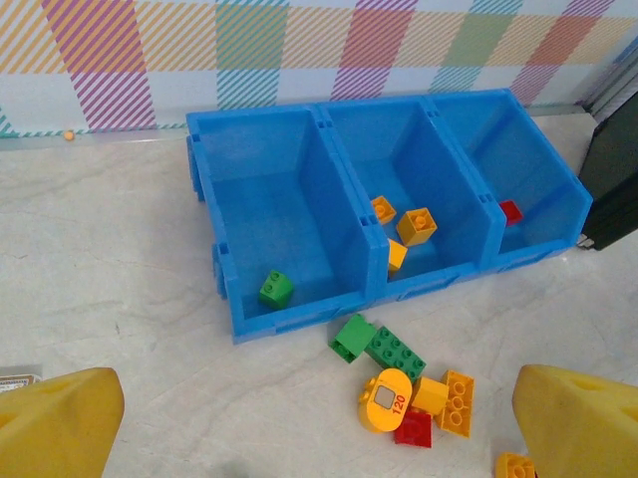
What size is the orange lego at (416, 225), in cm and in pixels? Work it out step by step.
Actual span: about 4.7 cm
Edge pixels: (399, 234), (432, 219)
Span in pixels = sqrt((432 - 399)^2 + (234 - 219)^2) = 36 px
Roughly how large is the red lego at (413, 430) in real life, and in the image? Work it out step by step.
Actual span: about 3.2 cm
Edge pixels: (411, 444), (416, 412)
Span in pixels = sqrt((416 - 411)^2 + (444 - 412)^2) = 32 px
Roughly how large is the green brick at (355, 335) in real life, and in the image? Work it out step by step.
Actual span: about 4.9 cm
Edge pixels: (339, 355), (367, 322)
Span in pixels = sqrt((367 - 339)^2 + (355 - 322)^2) = 43 px
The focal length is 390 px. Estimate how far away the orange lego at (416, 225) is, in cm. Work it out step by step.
Distance from the camera = focal length * actual span / span in pixels = 390 * 4.7 / 36 = 50.9 cm
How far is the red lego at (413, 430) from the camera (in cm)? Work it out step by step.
Distance from the camera = focal length * actual span / span in pixels = 390 * 3.2 / 32 = 39.0 cm
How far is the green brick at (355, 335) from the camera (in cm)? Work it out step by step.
Distance from the camera = focal length * actual span / span in pixels = 390 * 4.9 / 43 = 44.4 cm
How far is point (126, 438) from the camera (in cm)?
35.9
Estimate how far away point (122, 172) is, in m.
0.500
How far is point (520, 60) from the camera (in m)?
0.663
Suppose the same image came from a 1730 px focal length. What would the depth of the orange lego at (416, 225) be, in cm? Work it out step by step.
Distance from the camera = focal length * actual span / span in pixels = 1730 * 4.7 / 36 = 225.9 cm
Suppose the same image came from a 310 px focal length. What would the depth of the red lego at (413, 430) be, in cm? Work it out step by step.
Distance from the camera = focal length * actual span / span in pixels = 310 * 3.2 / 32 = 31.0 cm
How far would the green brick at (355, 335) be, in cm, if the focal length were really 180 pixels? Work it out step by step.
Distance from the camera = focal length * actual span / span in pixels = 180 * 4.9 / 43 = 20.5 cm
